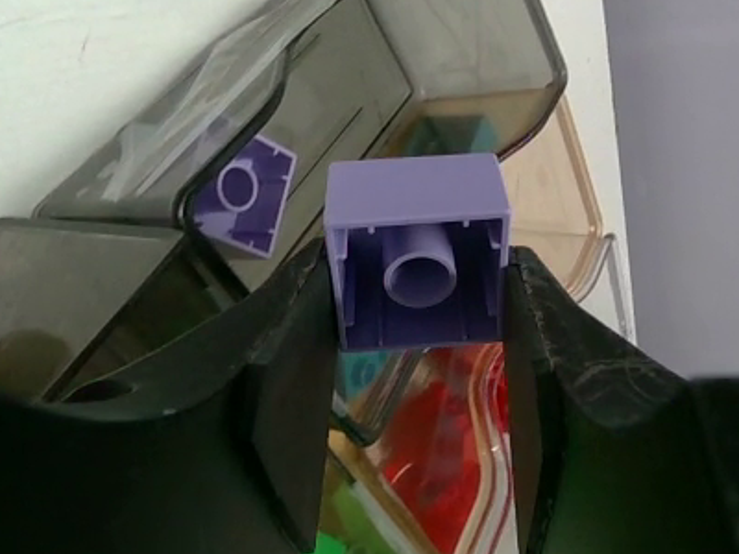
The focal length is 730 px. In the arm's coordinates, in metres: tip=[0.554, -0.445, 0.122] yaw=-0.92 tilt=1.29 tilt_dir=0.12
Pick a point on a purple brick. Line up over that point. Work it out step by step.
Purple brick: at (416, 226)
Where the gripper would land: (423, 260)
Error right in the image ≈ -0.016 m
Error up in the image ≈ 0.007 m
Image right, in the arm's axes = (cos(yaw), sin(yaw)) = (cos(-0.92), sin(-0.92)) = (0.606, -0.796)
Image up, in the arm's axes = (-sin(yaw), cos(yaw)) = (0.796, 0.606)
Move = error right * image right + error up * image up = -0.016 * (0.606, -0.796) + 0.007 * (0.796, 0.606) = (-0.004, 0.017) m
Goal = tip + move = (0.554, -0.445) + (-0.004, 0.017) = (0.550, -0.428) m
Distance to move = sqrt((-0.004)^2 + 0.017^2) = 0.017 m
Lined up before the move (within 0.02 m)? 0.017 < 0.02, so yes
